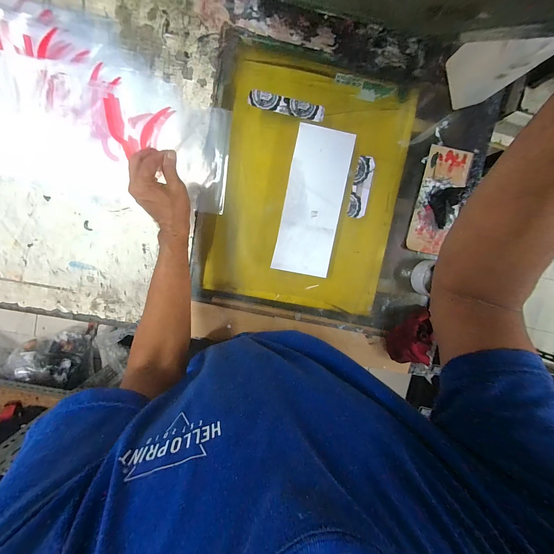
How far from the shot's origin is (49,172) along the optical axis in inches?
18.88

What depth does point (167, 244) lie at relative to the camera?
15.48 inches

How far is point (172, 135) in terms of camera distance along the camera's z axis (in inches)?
19.10

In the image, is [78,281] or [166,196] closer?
[166,196]

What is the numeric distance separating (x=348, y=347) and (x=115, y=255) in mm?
533

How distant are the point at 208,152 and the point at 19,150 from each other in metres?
0.338

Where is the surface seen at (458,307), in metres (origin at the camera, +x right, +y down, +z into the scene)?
(0.188, 0.032, 0.259)

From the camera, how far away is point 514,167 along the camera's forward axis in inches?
7.42

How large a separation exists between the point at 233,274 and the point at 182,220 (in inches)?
8.03

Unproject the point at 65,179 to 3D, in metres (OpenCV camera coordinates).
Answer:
(-0.410, -0.190, 0.484)

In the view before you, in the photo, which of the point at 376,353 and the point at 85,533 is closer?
the point at 85,533

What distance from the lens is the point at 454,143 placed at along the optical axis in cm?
53.8

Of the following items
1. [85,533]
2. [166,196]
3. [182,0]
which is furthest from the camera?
[182,0]

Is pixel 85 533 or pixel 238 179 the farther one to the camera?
pixel 238 179

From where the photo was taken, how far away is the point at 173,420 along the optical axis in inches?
8.65

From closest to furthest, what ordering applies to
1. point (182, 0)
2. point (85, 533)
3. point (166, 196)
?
1. point (85, 533)
2. point (166, 196)
3. point (182, 0)

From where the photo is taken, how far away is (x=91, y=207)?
1.635ft

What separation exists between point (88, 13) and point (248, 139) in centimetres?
33.9

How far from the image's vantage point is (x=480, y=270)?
23.6 centimetres

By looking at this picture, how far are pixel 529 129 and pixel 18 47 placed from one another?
2.449 feet

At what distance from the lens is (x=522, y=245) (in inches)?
8.08

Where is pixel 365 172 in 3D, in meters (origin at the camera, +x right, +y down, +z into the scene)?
(0.181, -0.215, 0.511)

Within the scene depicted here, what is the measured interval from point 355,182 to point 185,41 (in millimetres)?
417
